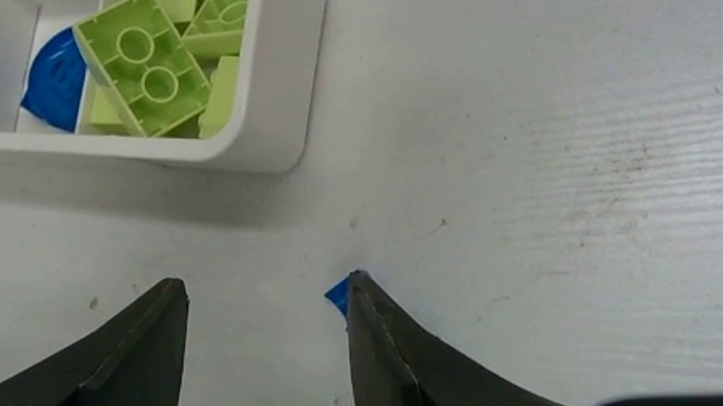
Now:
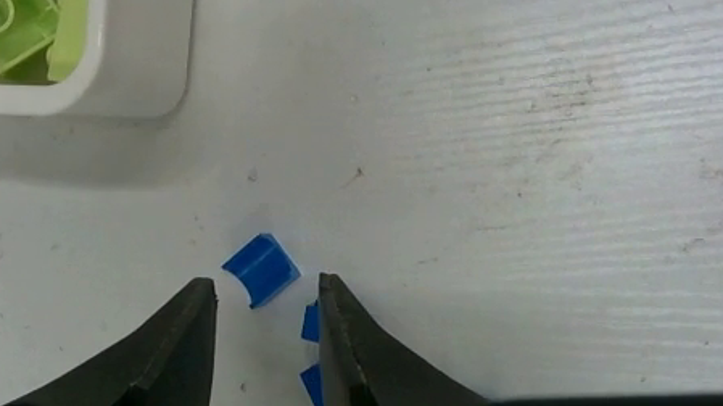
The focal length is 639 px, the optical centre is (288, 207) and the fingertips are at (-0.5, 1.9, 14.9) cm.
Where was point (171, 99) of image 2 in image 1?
[291, 158]
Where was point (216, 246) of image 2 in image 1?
[321, 279]
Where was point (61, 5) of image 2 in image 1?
[213, 83]
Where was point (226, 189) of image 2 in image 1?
[331, 233]
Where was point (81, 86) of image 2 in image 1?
[226, 140]
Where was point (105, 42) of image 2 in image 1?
[246, 108]
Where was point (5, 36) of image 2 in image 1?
[170, 105]
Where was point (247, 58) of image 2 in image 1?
[354, 128]
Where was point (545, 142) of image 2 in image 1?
[605, 200]
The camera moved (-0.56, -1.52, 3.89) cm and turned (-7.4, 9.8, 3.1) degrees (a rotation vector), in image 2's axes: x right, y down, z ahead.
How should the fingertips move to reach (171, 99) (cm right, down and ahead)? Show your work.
Same point in image 1: (291, 158)
Lens distortion: small
Corrected for the turn = (291, 158) rotated by (7.4, -9.8, -3.1) degrees = (175, 75)
Parallax in y = 75 - 99 = -24 px
Pixels from centre = 75 - 207 = -132 px
Depth = (focal length · move down - pixels from centre · move ahead) / parallax = (639 · (-1.52) - (-132) · 3.89) / (-24) = (-971.28 - (-513.48)) / (-24) = -457.8 / (-24) = 19.1 cm
Right of the camera = (x - centre x) · depth / focal length = (171 - 288) · 19.1 / 639 = -3.5 cm
Down from the camera = (y - centre y) · depth / focal length = (99 - 207) · 19.1 / 639 = -3.2 cm
Offset = (right, down, depth) - fingertips = (-3.5, -3.2, 19.1) - (-0.5, 1.9, 14.9) = (-3.0, -5.1, 4.2) cm
Between the fingers? no
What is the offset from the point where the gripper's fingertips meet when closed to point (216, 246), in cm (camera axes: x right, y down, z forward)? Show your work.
Same point in image 1: (321, 279)
Lens distortion: small
Corrected for the turn = (321, 279) rotated by (7.4, -9.8, -3.1) degrees = (213, 197)
Parallax in y = 197 - 246 = -49 px
Pixels from centre = 197 - 207 = -10 px
Depth = (focal length · move down - pixels from centre · move ahead) / parallax = (639 · (-1.52) - (-10) · 3.89) / (-49) = (-971.28 - (-38.9)) / (-49) = -932.38 / (-49) = 19.0 cm
Right of the camera = (x - centre x) · depth / focal length = (216 - 288) · 19.0 / 639 = -2.1 cm
Down from the camera = (y - centre y) · depth / focal length = (246 - 207) · 19.0 / 639 = 1.2 cm
Offset = (right, down, depth) - fingertips = (-2.1, 1.2, 19.0) - (-0.5, 1.9, 14.9) = (-1.6, -0.7, 4.1) cm
Between the fingers? no
